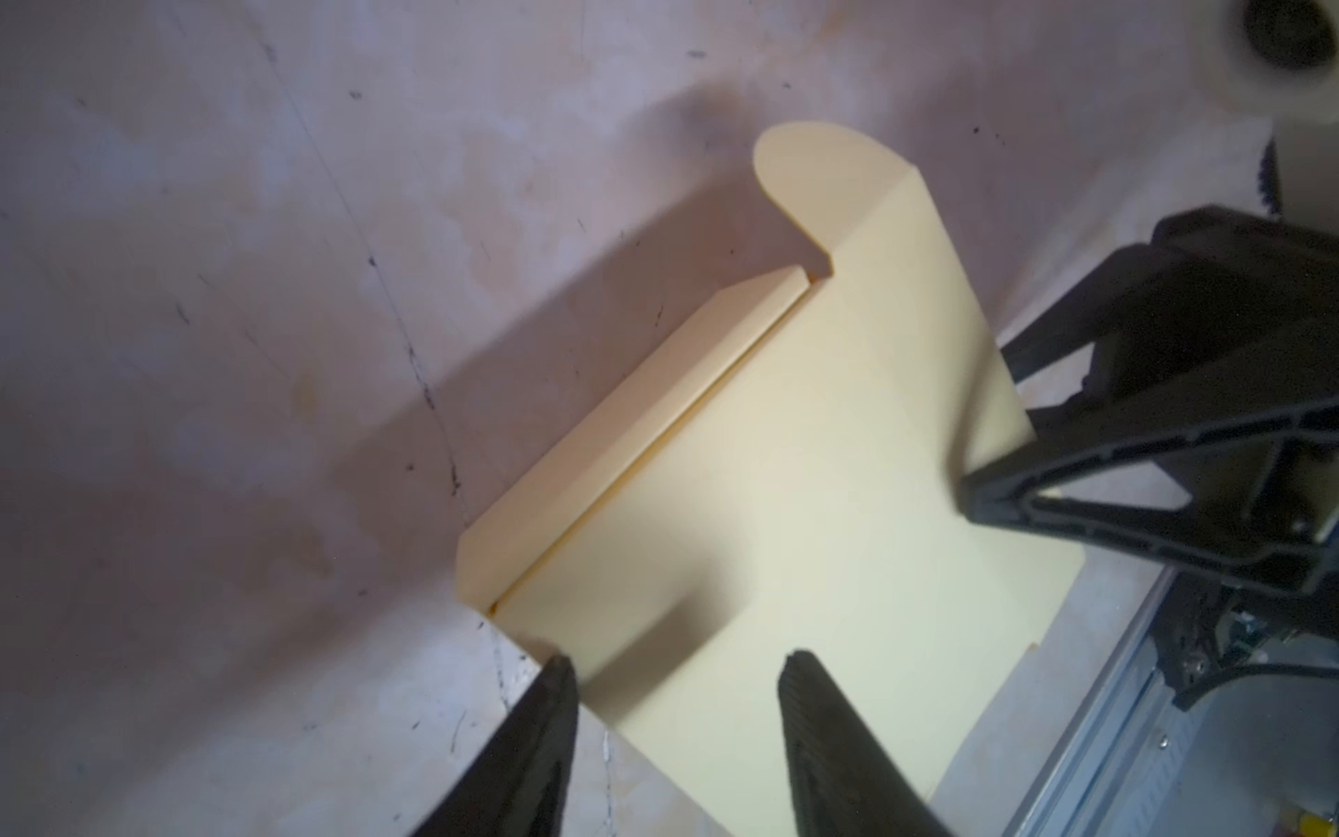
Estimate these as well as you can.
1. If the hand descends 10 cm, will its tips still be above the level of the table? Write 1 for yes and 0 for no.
0
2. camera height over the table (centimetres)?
13.2
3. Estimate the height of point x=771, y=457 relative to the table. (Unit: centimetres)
4.3
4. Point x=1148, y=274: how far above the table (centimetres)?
6.6
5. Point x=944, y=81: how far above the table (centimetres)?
0.0
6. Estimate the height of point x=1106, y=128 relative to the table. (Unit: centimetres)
0.0
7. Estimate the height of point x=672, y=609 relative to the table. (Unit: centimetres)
4.1
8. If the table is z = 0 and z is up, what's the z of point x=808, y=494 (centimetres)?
4.4
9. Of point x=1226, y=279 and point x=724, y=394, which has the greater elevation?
point x=1226, y=279
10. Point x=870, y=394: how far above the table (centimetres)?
4.5
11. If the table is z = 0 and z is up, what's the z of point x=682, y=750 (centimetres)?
4.1
